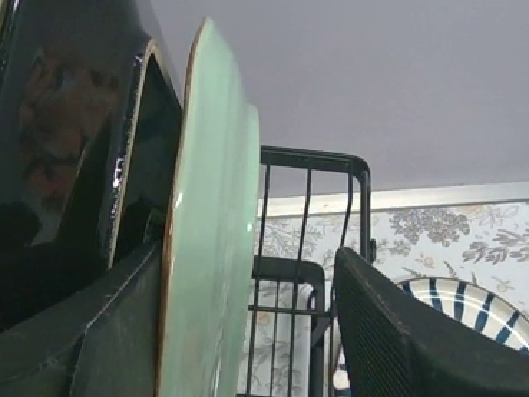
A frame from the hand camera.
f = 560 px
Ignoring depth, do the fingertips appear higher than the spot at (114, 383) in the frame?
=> yes
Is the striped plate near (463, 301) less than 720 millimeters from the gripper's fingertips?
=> yes
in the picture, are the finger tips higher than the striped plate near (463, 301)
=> yes
